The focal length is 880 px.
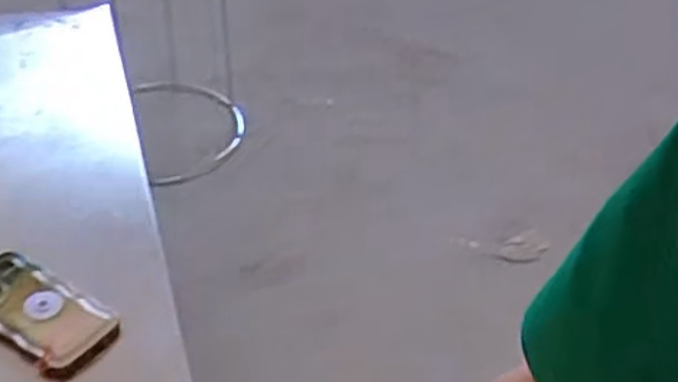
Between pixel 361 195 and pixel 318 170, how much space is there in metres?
0.12

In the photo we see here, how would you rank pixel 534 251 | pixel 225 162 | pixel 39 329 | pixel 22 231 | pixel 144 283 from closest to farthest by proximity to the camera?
1. pixel 39 329
2. pixel 144 283
3. pixel 22 231
4. pixel 534 251
5. pixel 225 162

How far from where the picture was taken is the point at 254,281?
1.66 metres

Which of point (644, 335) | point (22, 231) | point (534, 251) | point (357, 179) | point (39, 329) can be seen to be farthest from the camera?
point (357, 179)

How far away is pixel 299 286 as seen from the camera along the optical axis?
1630 millimetres

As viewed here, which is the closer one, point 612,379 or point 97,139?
point 612,379

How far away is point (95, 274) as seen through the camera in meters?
1.00

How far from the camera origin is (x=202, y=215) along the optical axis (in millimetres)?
1848

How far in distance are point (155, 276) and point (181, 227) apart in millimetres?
781

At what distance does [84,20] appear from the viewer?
52.74 inches

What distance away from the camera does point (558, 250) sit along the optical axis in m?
1.66

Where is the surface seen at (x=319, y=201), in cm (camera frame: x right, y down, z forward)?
(-4.5, 2.3, 201.7)

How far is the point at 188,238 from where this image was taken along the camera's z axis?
1.82m

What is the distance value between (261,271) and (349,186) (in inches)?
17.60

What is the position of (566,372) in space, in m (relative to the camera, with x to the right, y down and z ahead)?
(0.111, 0.089, 0.429)

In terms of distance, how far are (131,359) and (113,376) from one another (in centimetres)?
2.8

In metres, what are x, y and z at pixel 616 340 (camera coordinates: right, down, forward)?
(0.133, 0.072, 0.420)

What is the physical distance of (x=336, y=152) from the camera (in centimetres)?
207.2

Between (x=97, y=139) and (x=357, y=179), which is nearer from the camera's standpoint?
(x=97, y=139)

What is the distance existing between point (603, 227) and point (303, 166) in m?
1.63

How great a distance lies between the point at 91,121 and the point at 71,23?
0.19 metres

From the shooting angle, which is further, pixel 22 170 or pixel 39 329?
pixel 22 170

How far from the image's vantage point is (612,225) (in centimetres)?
40.0
